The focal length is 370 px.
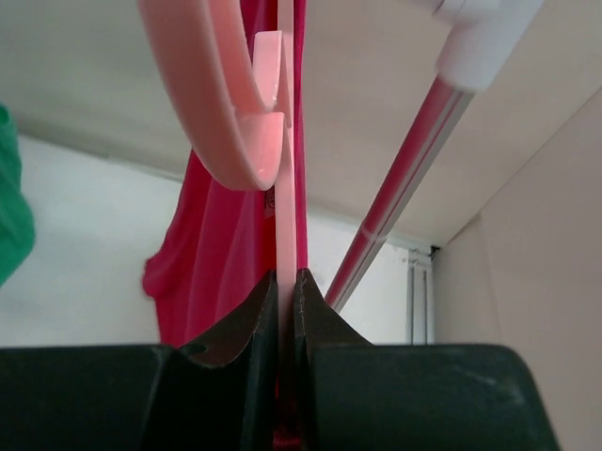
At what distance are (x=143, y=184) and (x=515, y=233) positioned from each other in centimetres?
72.3

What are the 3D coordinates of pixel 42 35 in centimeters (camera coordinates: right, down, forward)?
(-43.0, -31.9, 60.8)

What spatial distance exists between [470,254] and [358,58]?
44.5cm

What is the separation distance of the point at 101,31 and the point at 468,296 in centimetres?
78.8

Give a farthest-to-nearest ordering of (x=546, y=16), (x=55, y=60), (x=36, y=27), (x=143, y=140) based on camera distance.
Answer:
(x=143, y=140)
(x=55, y=60)
(x=36, y=27)
(x=546, y=16)

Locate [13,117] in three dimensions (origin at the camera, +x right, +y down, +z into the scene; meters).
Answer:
(-0.609, -0.232, 0.773)

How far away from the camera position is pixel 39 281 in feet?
2.04

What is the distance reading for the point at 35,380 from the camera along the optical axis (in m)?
0.03

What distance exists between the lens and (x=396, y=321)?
0.73 meters

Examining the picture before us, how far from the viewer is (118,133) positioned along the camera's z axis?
0.77 m

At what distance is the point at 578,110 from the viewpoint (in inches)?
21.77

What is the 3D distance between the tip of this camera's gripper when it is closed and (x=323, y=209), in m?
0.70

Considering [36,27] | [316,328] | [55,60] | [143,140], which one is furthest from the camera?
[143,140]

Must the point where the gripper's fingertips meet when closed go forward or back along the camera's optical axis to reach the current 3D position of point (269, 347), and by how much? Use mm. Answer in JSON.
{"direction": "back", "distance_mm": 69}

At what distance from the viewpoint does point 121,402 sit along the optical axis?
0.03 m

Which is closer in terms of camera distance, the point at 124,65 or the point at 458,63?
the point at 458,63

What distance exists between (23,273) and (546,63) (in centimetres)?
87.4

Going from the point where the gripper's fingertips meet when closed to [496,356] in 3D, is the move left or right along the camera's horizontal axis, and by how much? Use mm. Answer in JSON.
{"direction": "right", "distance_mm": 23}

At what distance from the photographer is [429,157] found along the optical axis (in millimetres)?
205

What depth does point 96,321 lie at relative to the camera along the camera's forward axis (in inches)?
23.91

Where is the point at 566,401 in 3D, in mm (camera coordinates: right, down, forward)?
(315, 207, 438)

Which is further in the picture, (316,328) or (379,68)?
(379,68)

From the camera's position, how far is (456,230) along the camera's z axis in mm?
821

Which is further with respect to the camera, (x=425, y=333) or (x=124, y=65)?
(x=425, y=333)

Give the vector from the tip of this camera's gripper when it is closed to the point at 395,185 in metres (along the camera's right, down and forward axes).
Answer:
(0.062, -0.045, 0.078)

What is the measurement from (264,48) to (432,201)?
27.48 inches

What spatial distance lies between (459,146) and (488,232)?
18.6cm
